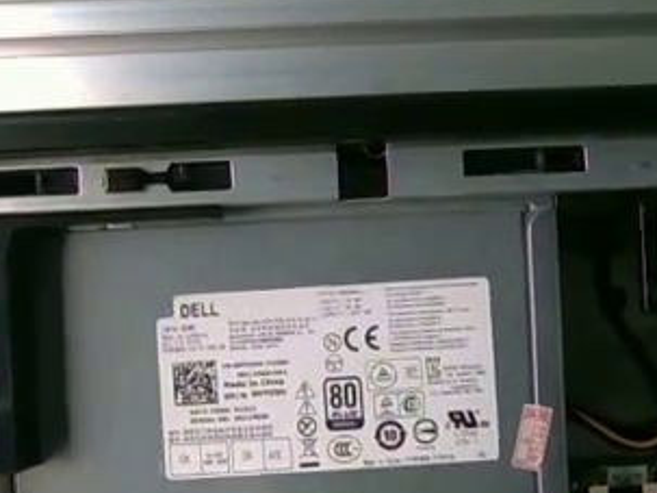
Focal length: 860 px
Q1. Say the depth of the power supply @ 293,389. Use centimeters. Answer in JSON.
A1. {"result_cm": 19.8}

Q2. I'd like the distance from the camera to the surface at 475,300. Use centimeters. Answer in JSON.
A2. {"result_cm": 19.7}

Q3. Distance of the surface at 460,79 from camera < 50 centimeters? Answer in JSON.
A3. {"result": true}

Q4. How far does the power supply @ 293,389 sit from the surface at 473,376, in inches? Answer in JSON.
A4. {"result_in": 1.6}

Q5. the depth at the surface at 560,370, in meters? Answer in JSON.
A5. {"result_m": 0.194}

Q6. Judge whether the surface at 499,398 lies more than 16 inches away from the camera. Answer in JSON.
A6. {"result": false}

